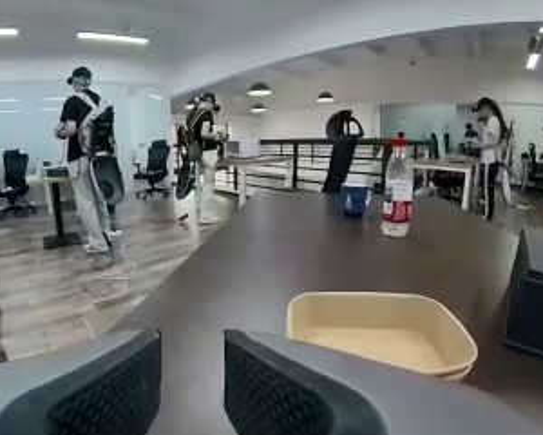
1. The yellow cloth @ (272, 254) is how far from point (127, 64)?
no yellow cloth in this image
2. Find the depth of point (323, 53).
335 centimeters
